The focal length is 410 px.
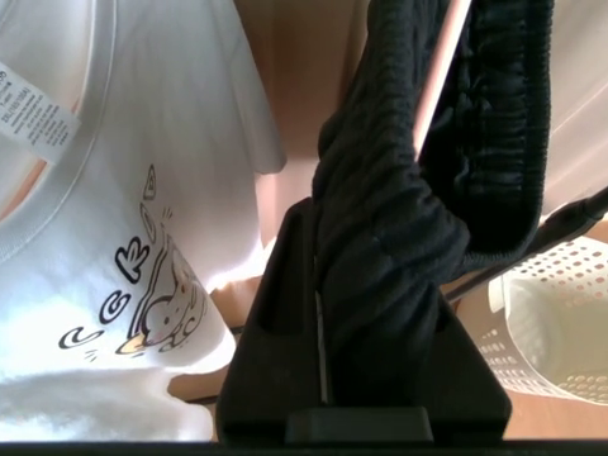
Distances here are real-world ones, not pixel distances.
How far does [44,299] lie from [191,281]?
9.29 inches

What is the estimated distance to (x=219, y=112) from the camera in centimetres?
40.0

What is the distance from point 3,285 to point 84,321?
93 mm

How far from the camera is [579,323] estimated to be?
1.106 metres

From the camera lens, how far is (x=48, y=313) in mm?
255

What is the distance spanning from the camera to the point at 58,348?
30.3 cm

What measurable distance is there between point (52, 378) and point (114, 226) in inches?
5.16

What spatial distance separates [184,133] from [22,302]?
0.202m

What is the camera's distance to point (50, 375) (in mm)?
307

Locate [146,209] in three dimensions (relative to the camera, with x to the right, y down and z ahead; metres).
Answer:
(-0.134, -0.016, 0.354)

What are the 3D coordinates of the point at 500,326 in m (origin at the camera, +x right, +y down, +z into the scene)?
(0.422, 0.208, 0.866)

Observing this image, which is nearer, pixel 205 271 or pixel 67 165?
pixel 67 165

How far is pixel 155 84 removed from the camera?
0.298 metres

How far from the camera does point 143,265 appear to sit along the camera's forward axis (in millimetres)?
337

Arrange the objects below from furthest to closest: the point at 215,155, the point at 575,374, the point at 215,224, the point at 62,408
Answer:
the point at 575,374 > the point at 215,224 > the point at 215,155 > the point at 62,408

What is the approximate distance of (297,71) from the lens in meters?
0.559

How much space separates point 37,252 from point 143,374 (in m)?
0.352

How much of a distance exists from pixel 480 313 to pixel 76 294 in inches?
35.43

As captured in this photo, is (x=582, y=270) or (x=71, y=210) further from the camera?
(x=582, y=270)

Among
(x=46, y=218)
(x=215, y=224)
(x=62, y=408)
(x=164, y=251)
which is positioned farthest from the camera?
(x=215, y=224)

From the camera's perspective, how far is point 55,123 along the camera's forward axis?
198 millimetres

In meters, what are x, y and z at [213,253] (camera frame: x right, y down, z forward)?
(-0.129, 0.037, 0.601)

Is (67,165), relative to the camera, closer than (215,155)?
Yes
